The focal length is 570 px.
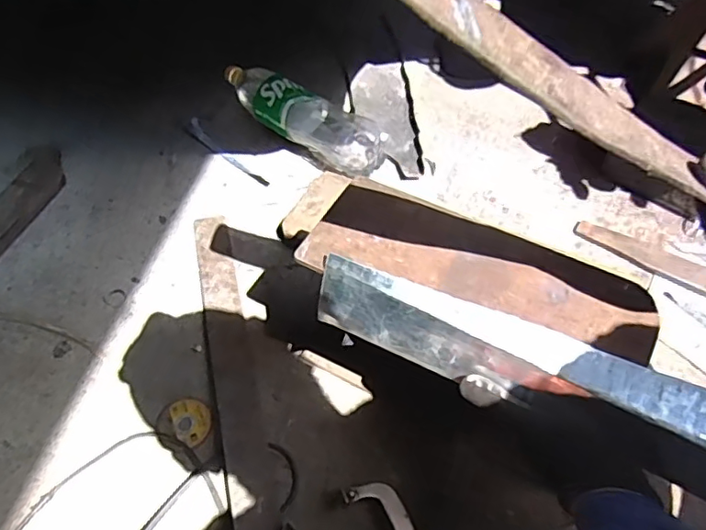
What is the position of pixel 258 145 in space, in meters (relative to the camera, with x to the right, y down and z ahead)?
(-0.162, -0.205, 0.990)

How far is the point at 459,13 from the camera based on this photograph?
0.288 metres

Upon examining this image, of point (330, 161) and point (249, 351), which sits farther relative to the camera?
point (330, 161)

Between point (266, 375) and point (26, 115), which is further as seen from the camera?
point (26, 115)

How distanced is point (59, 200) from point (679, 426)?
925 millimetres

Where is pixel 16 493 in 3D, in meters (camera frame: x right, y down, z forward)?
(-0.403, 0.274, 0.685)

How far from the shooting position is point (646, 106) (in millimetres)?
933

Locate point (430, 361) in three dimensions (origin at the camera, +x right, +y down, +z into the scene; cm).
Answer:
(7.1, 8.8, 51.6)

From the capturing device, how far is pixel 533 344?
47.2 cm

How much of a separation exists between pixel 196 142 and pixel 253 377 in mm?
467

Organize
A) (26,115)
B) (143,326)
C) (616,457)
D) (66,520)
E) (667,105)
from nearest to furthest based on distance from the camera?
(616,457) → (66,520) → (143,326) → (667,105) → (26,115)

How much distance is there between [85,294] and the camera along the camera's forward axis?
834 mm

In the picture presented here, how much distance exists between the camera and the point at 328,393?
0.731m

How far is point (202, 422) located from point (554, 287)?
18.02 inches

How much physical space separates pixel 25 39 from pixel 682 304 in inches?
45.65

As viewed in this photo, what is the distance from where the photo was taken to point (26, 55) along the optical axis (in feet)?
3.406

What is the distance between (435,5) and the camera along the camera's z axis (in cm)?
27.4

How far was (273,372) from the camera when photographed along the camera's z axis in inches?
29.23

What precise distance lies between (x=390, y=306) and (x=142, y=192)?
605mm

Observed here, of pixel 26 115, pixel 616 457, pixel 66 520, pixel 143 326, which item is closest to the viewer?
pixel 616 457

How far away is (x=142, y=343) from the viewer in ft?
2.595

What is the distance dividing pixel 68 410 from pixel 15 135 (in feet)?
1.881

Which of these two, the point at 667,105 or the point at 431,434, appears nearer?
the point at 431,434
